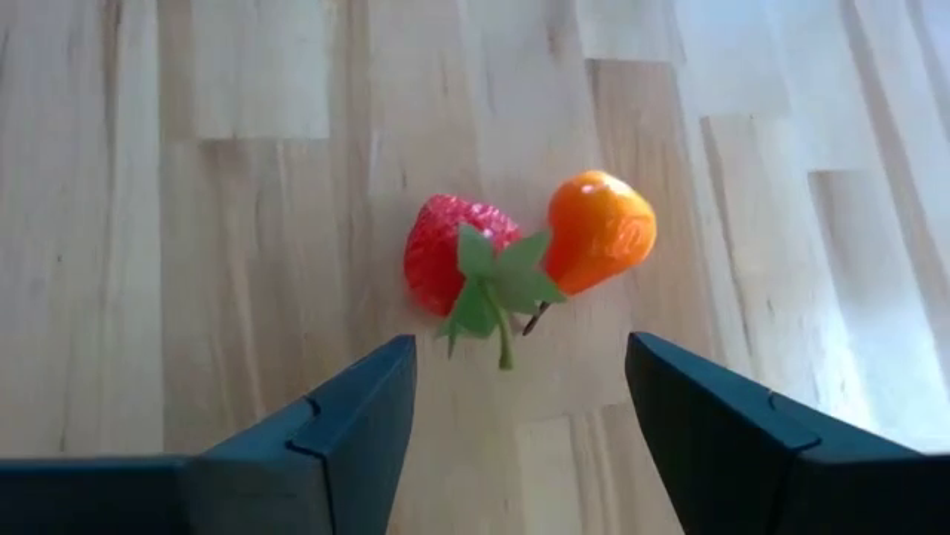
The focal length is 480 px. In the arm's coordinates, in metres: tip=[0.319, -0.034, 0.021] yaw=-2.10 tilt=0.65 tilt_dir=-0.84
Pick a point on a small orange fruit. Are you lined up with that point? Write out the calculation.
Small orange fruit: at (601, 229)
Where the gripper would land if it went straight down: (494, 357)
Error right in the image ≈ 0.022 m
Error up in the image ≈ 0.033 m
Image right, in the arm's axes = (cos(yaw), sin(yaw)) = (cos(-2.10), sin(-2.10)) = (-0.505, -0.863)
Image up, in the arm's axes = (-sin(yaw), cos(yaw)) = (0.863, -0.505)
Move = error right × image right + error up × image up = 0.022 × (-0.505, -0.863) + 0.033 × (0.863, -0.505) = (0.017, -0.036) m
New position = tip + move = (0.319, -0.034) + (0.017, -0.036) = (0.336, -0.070) m
Distance to move = √(0.017² + (-0.036)²) = 0.040 m
Lined up (within 0.02 m)? 0.040 ≥ 0.02, so no
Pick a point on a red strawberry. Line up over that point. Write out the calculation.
Red strawberry: at (453, 251)
Where the gripper would land if it went straight down: (494, 357)
Error right in the image ≈ -0.018 m
Error up in the image ≈ 0.023 m
Image right, in the arm's axes = (cos(yaw), sin(yaw)) = (cos(-2.10), sin(-2.10)) = (-0.505, -0.863)
Image up, in the arm's axes = (-sin(yaw), cos(yaw)) = (0.863, -0.505)
Move = error right × image right + error up × image up = -0.018 × (-0.505, -0.863) + 0.023 × (0.863, -0.505) = (0.029, 0.004) m
New position = tip + move = (0.319, -0.034) + (0.029, 0.004) = (0.348, -0.030) m
Distance to move = √(0.029² + 0.004²) = 0.029 m
Lined up before the move (within 0.02 m)? 0.029 ≥ 0.02, so no
